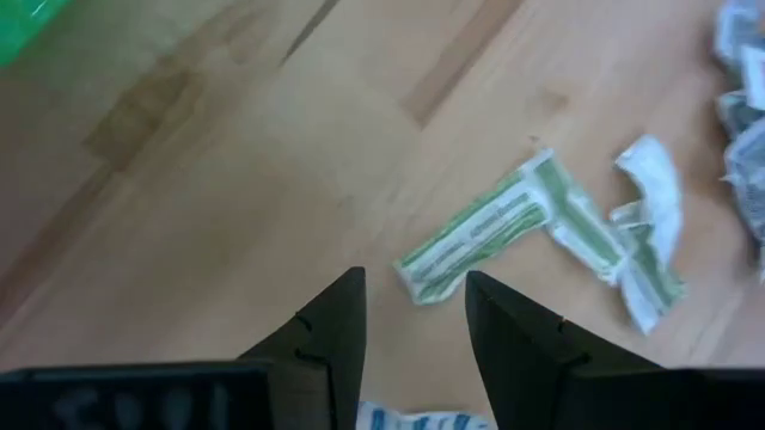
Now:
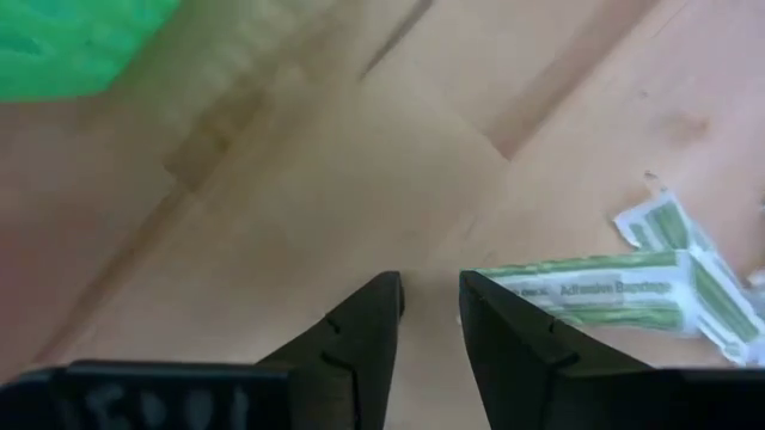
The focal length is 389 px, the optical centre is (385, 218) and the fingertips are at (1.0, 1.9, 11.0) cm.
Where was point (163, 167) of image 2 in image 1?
[84, 147]
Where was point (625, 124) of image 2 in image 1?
[510, 98]
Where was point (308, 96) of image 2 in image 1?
[235, 76]
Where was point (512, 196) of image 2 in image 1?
[427, 159]
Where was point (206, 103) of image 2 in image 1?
[128, 82]
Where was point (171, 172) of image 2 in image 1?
[94, 153]
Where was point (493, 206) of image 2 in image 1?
[413, 169]
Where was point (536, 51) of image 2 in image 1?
[429, 37]
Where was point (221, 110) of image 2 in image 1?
[146, 89]
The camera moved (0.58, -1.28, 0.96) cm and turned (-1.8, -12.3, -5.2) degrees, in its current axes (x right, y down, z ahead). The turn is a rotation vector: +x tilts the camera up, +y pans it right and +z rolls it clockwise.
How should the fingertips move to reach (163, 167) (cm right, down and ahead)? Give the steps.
In image 1: (84, 147)
Lens distortion: small
With the camera's turn undone = (84, 147) rotated by (1.8, 12.3, 5.2) degrees = (205, 123)
Disparity in y = 123 - 167 = -44 px
Pixels from centre = 123 - 218 = -95 px
Depth = (focal length * move down - pixels from centre * move ahead) / disparity = (389 * (-1.28) - (-95) * 0.96) / (-44) = (-497.92 - (-91.2)) / (-44) = -406.72 / (-44) = 9.2 cm
Right of the camera = (x - centre x) * depth / focal length = (163 - 385) * 9.2 / 389 = -5.3 cm
Down from the camera = (y - centre y) * depth / focal length = (167 - 218) * 9.2 / 389 = -1.2 cm
From the fingertips = (right, down, depth) - fingertips = (-5.3, -1.2, 9.2) - (1.0, 1.9, 11.0) = (-6.3, -3.1, -1.8) cm
Between the fingers? no
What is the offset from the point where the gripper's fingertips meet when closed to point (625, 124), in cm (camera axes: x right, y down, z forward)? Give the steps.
In image 1: (510, 98)
Lens distortion: small
With the camera's turn undone = (510, 98) rotated by (1.8, 12.3, 5.2) degrees = (625, 88)
Disparity in y = 88 - 124 = -36 px
Pixels from centre = 88 - 218 = -130 px
Depth = (focal length * move down - pixels from centre * move ahead) / disparity = (389 * (-1.28) - (-130) * 0.96) / (-36) = (-497.92 - (-124.8)) / (-36) = -373.12 / (-36) = 10.4 cm
Right of the camera = (x - centre x) * depth / focal length = (625 - 385) * 10.4 / 389 = 6.4 cm
Down from the camera = (y - centre y) * depth / focal length = (124 - 218) * 10.4 / 389 = -2.5 cm
From the fingertips = (right, down, depth) - fingertips = (6.4, -2.5, 10.4) - (1.0, 1.9, 11.0) = (5.4, -4.4, -0.6) cm
Between the fingers? no
